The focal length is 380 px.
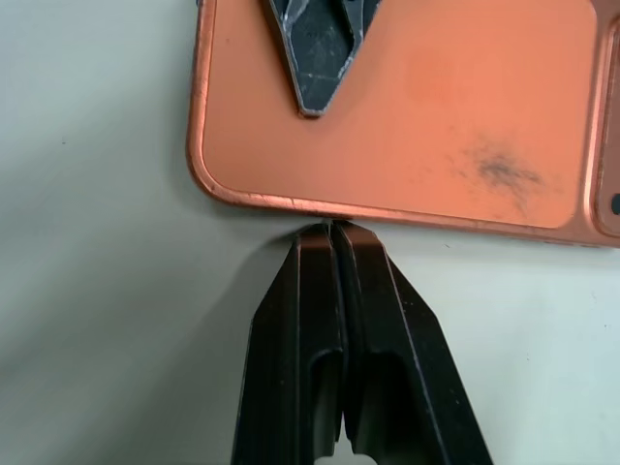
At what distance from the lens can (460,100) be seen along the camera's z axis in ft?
0.347

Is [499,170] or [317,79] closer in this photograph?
[317,79]

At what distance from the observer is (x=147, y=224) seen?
0.092m

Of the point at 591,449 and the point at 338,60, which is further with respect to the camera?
the point at 591,449

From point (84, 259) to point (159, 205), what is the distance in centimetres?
2.1

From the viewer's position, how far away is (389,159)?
3.85 inches

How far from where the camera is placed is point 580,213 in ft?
0.401

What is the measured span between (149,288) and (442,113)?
89 mm

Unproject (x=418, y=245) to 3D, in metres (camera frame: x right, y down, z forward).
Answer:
(0.033, 0.004, 0.111)

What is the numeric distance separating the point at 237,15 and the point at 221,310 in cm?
6.9

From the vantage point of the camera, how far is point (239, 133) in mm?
85

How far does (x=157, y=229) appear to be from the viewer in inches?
3.65

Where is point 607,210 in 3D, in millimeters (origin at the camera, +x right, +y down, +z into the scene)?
(100, -7, 125)

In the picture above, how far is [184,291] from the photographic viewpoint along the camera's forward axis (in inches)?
3.70

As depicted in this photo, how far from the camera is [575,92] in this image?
0.120 meters

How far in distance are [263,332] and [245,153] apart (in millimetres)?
42

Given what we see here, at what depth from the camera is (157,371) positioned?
9.0 cm

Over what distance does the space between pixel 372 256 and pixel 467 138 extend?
0.183 ft

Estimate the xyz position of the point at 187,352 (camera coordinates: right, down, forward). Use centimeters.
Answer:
(-2.8, 2.9, 9.2)

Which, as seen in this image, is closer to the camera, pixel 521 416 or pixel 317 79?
pixel 317 79
